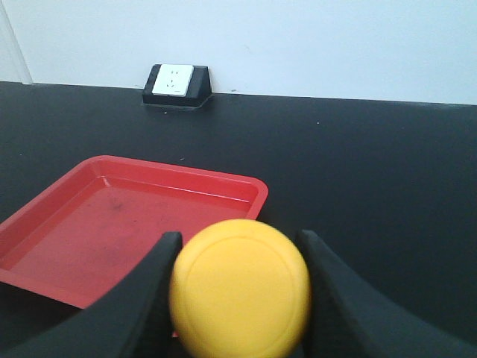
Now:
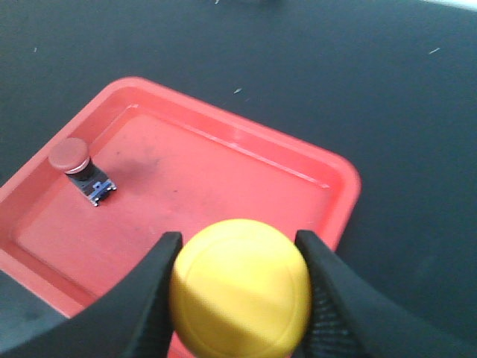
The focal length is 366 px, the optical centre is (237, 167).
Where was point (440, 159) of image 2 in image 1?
[328, 178]
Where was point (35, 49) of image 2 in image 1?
[20, 154]
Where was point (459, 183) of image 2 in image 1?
[342, 189]
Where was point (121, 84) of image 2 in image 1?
[91, 160]
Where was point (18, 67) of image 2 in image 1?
[6, 166]
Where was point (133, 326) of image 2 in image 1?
on the gripper
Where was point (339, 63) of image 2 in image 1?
[254, 136]
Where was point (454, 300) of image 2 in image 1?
[346, 253]
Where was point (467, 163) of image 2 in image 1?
[346, 178]
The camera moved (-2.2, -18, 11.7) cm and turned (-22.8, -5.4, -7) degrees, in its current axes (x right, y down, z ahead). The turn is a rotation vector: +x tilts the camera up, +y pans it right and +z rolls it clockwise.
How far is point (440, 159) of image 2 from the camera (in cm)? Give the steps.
Same point in image 1: (328, 178)
Lens distortion: small
Without the rotation = (328, 178) rotated by (22.8, 5.4, 7) degrees = (381, 39)
Parallax in y = 39 - 159 = -120 px
Pixels from centre = 39 - 167 = -128 px
Depth = (focal length × move down - pixels from centre × move ahead) / parallax = (366 × (-18) - (-128) × 11.7) / (-120) = (-6588 - (-1497.6)) / (-120) = -5090.4 / (-120) = 42.4 cm
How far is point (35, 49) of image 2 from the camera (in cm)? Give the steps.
Same point in image 1: (20, 154)
Lens distortion: small
Without the rotation = (20, 154) rotated by (22.8, 5.4, 7) degrees = (56, -25)
Parallax in y = -25 - 49 = -74 px
Pixels from centre = -25 - 167 = -192 px
Depth = (focal length × move down - pixels from centre × move ahead) / parallax = (366 × (-18) - (-192) × 11.7) / (-74) = (-6588 - (-2246.4)) / (-74) = -4341.6 / (-74) = 58.7 cm
